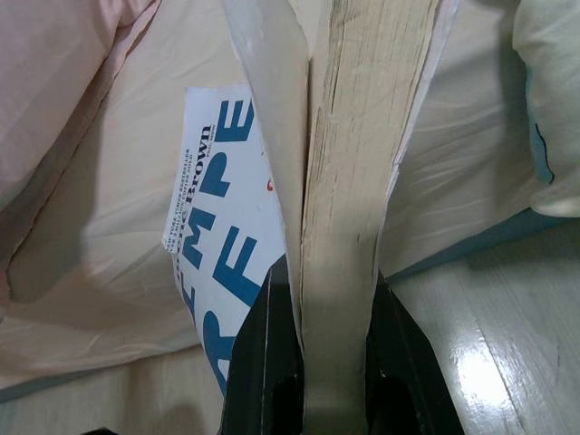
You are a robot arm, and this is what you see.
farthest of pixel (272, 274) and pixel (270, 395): Pixel (272, 274)
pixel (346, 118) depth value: 69 mm
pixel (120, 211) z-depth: 274 mm
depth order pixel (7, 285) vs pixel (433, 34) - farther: Pixel (7, 285)
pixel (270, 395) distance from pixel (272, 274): 28 mm
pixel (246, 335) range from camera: 68 mm
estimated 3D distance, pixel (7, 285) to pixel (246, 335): 328 mm
